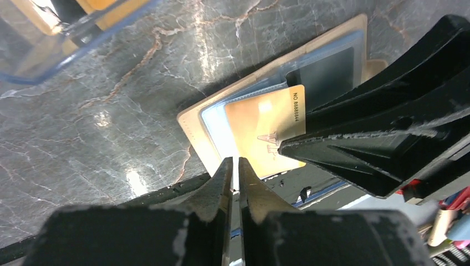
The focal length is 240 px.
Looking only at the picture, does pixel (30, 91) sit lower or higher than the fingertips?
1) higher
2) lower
1

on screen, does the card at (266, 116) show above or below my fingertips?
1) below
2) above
2

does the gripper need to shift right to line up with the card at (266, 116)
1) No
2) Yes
2

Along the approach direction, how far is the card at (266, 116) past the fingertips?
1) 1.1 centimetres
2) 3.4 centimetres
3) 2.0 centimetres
2

